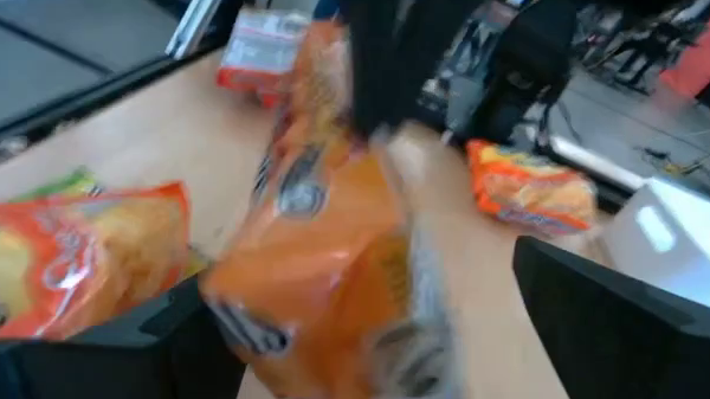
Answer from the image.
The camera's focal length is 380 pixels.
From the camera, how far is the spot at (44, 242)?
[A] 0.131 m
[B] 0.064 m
A

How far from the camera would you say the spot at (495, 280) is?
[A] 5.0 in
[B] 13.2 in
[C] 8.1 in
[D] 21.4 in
B

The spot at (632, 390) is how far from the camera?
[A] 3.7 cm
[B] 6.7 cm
B

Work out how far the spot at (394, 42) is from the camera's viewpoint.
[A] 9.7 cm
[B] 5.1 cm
A

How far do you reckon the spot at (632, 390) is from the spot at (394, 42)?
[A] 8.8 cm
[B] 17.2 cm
A

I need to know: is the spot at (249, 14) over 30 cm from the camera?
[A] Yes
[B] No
A

